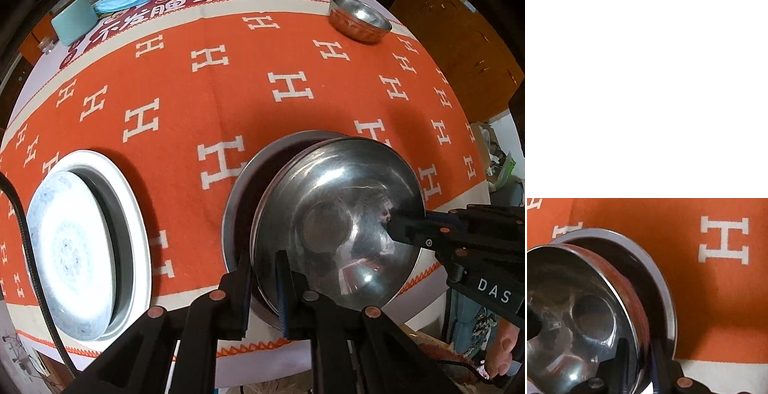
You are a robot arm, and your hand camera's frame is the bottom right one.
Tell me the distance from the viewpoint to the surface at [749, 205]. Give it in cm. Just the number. 15.8
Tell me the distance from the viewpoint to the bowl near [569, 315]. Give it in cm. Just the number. 16.8
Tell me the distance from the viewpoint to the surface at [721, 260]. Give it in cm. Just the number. 16.5
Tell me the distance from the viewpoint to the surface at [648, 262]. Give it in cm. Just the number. 13.2
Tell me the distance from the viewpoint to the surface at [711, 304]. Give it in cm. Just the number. 16.6
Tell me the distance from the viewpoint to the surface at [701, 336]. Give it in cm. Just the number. 16.7
